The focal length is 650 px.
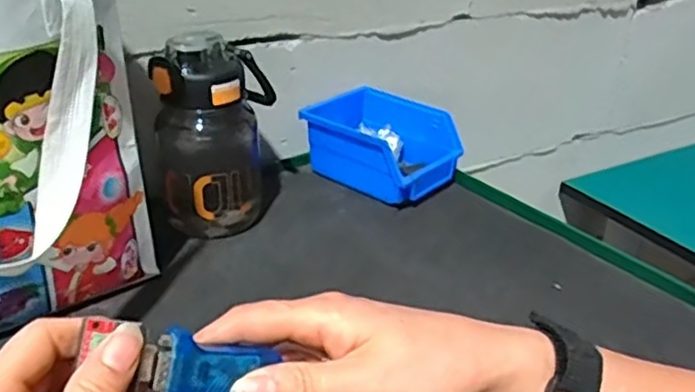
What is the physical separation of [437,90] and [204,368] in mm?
581

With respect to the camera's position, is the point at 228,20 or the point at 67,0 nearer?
the point at 67,0

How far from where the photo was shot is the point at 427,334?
0.978ft

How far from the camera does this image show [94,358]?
26.1 centimetres

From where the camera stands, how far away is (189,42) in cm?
53.4

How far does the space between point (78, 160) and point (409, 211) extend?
13.02 inches

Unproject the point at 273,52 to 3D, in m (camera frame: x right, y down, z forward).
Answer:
(-0.076, -0.148, 0.672)

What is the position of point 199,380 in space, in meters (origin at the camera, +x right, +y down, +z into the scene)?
(-0.066, 0.083, 0.292)

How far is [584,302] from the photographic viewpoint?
1.690 feet

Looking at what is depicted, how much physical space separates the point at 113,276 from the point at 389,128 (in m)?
0.341

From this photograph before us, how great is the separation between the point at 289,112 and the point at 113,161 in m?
0.266

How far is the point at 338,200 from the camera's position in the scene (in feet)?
2.163

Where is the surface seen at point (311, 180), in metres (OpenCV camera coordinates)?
(-0.039, -0.017, 0.696)

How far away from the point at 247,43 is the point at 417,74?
226 mm

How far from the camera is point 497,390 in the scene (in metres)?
0.306

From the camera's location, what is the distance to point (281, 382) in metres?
0.293

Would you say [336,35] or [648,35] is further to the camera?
[648,35]

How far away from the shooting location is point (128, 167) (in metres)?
0.469

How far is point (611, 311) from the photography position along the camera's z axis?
50.3 cm

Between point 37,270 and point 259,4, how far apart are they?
1.109 feet

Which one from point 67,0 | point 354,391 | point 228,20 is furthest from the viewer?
point 228,20

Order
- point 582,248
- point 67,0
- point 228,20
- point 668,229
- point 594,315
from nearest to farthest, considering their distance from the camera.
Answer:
point 67,0 → point 594,315 → point 582,248 → point 228,20 → point 668,229

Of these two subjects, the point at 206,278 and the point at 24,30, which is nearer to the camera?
the point at 24,30
